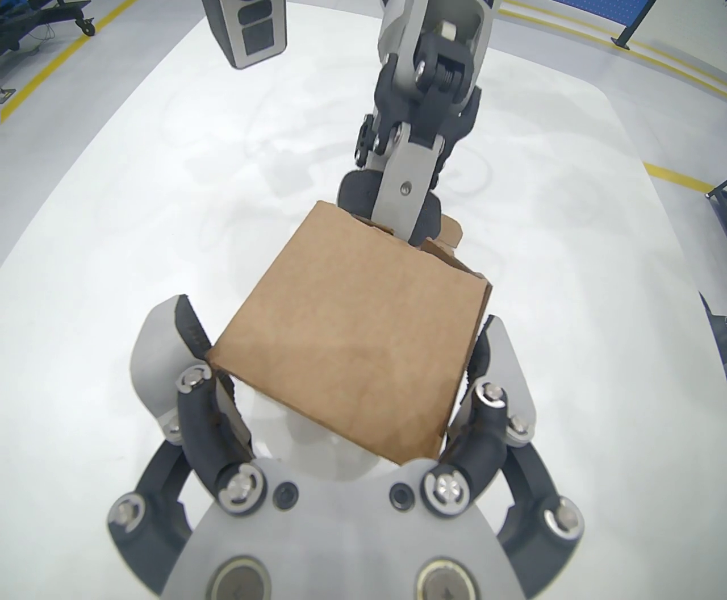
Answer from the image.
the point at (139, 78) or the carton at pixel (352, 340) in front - the carton at pixel (352, 340)
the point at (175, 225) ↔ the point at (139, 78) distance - 173 centimeters
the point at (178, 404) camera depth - 7 centimeters
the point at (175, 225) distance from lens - 20 centimeters
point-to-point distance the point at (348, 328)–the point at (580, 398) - 19 centimeters
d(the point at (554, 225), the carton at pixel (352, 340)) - 26 centimeters
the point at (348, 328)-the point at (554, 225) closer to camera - the point at (348, 328)
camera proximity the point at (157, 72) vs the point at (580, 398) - the point at (580, 398)
